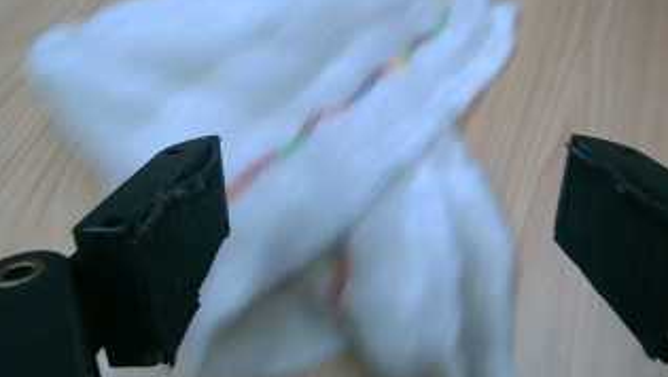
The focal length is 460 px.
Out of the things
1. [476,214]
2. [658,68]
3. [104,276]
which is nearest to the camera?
[104,276]

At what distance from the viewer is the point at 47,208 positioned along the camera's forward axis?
0.164 meters

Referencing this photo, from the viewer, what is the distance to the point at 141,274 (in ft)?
0.228

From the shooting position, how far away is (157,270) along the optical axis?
7.3 cm

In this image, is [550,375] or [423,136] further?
[423,136]

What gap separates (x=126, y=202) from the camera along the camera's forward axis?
0.075 meters

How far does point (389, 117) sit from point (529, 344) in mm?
85

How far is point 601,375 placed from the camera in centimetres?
12.6

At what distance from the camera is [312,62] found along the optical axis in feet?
0.551

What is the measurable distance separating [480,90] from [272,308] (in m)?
0.112

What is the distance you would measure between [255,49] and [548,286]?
0.129m

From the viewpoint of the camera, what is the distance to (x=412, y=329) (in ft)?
0.436

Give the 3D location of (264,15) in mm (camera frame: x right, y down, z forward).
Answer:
(-26, -64, 171)

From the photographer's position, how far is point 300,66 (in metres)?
0.168

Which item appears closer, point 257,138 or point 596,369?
point 596,369

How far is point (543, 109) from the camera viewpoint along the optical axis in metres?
0.172

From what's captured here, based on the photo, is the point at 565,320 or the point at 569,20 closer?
the point at 565,320

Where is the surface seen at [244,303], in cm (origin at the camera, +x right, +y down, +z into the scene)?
(-2.6, 3.4, 14.0)

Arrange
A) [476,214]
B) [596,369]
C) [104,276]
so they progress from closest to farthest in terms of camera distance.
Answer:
[104,276] < [596,369] < [476,214]

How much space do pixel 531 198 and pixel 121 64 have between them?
0.155m

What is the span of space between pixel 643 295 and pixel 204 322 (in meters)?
0.112

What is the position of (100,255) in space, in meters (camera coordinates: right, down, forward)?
(-0.034, 0.010, 0.069)

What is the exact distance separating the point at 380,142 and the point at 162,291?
0.317 ft
